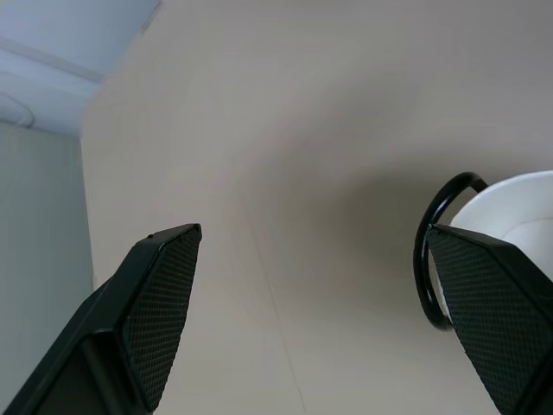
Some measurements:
Measured from the camera, point x=257, y=282 is 0.358m away.
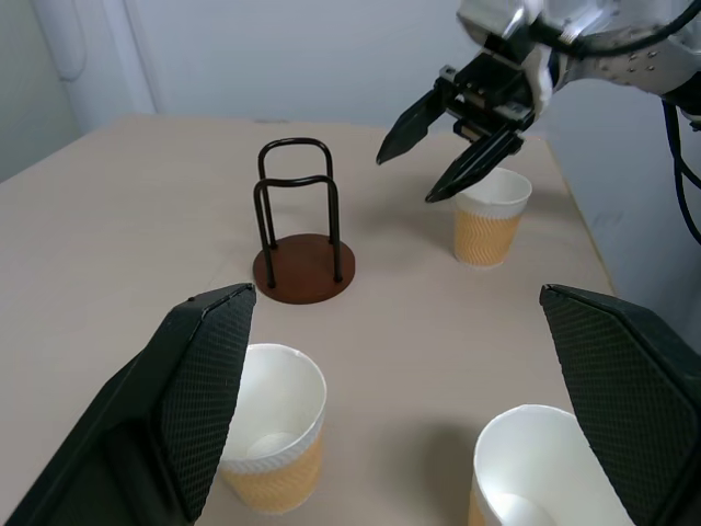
Measured from the camera, point x=324, y=328 is 0.379m away.
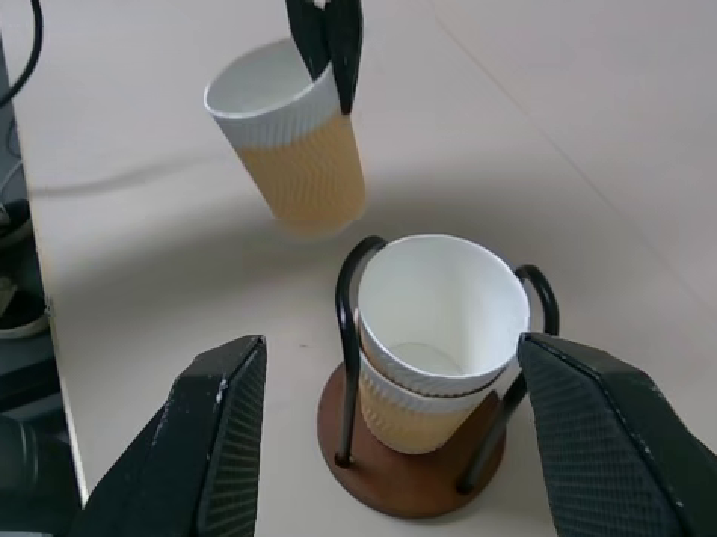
Measured from the camera, point x=670, y=456 is 0.067m away.
